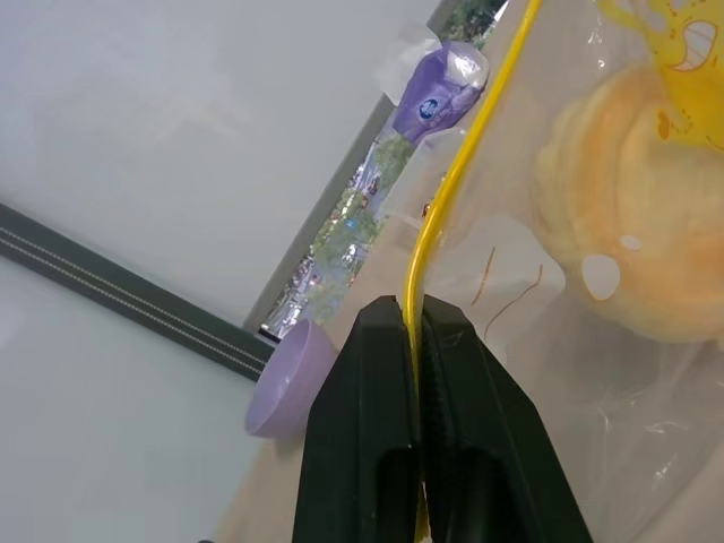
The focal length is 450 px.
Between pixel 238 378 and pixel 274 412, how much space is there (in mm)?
345

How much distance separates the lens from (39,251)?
64.0 centimetres

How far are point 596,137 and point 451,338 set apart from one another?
4.54 inches

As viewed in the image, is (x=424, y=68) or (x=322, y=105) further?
(x=322, y=105)

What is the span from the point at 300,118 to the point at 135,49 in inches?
9.94

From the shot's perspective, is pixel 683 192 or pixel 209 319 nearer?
pixel 683 192

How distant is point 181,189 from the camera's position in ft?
2.21

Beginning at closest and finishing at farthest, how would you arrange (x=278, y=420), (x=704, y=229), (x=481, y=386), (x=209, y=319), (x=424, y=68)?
(x=481, y=386) → (x=704, y=229) → (x=278, y=420) → (x=424, y=68) → (x=209, y=319)

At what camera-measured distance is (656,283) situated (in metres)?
0.14

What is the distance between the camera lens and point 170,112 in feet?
2.15

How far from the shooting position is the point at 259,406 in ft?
1.43

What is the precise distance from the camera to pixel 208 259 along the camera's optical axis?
2.296 feet

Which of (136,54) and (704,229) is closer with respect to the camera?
(704,229)

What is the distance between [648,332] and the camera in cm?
14.3

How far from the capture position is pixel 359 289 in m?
0.48

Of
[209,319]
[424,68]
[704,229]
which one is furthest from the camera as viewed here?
[209,319]

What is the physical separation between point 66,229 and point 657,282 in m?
0.74

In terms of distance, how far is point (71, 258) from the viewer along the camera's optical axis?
652mm

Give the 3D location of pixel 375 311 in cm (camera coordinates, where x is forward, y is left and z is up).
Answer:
(8.2, -0.2, -0.7)

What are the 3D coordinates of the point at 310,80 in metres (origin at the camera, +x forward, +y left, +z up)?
(0.697, 0.083, 0.302)

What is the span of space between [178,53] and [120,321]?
0.41 m

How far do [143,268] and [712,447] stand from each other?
0.71 metres

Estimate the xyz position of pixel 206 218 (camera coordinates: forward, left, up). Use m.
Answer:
(0.689, 0.243, 0.083)
